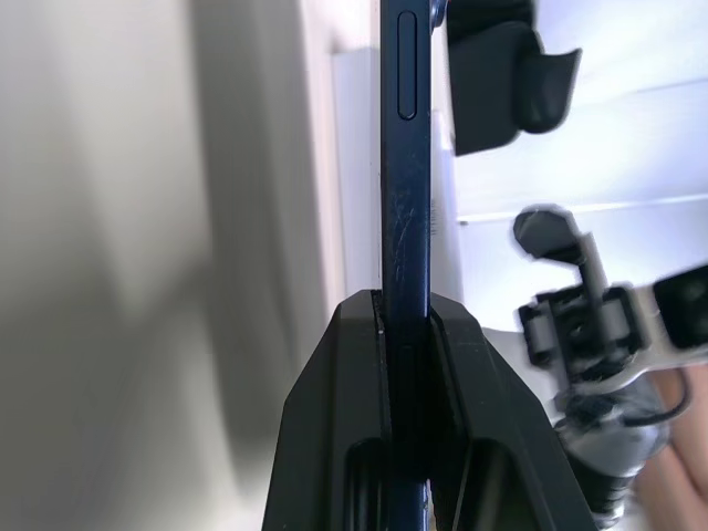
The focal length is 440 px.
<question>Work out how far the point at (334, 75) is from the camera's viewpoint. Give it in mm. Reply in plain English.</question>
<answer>The z-distance from the camera to the point at (334, 75) is 190 millimetres.</answer>
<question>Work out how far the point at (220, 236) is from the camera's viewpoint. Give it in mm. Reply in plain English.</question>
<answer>The z-distance from the camera to the point at (220, 236) is 104 millimetres.</answer>
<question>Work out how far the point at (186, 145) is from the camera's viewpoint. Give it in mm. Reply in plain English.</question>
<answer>The z-distance from the camera to the point at (186, 145) is 96 millimetres.</answer>
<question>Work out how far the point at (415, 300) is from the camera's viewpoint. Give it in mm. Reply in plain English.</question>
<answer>The z-distance from the camera to the point at (415, 300) is 78 millimetres.</answer>
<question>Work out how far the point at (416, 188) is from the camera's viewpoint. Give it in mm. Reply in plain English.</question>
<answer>The z-distance from the camera to the point at (416, 188) is 78 millimetres.</answer>
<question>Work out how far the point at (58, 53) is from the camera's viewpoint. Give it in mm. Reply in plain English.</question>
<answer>The z-distance from the camera to the point at (58, 53) is 69 millimetres.</answer>
